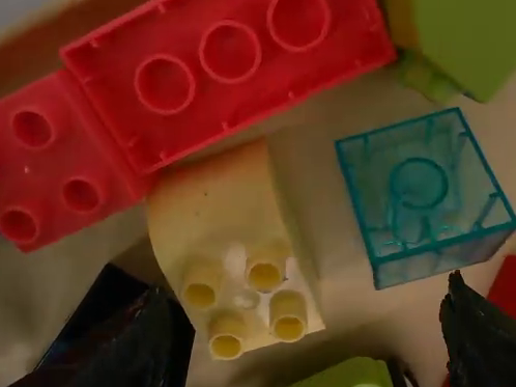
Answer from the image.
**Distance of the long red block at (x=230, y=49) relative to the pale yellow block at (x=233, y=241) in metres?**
About 0.045 meters.

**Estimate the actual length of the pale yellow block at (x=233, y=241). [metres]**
I'd put the pale yellow block at (x=233, y=241) at 0.050 meters.

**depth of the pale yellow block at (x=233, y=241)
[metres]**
0.098 meters from the camera.

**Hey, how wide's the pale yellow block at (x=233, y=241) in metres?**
About 0.033 meters.

